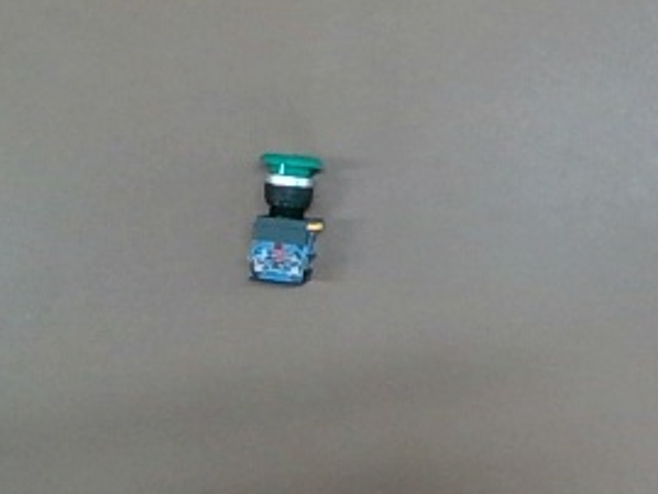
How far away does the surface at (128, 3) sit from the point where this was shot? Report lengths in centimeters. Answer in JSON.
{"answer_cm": 63.0}
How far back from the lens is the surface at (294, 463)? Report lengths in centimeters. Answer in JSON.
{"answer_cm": 61.9}
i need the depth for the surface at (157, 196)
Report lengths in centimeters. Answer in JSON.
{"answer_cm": 63.1}
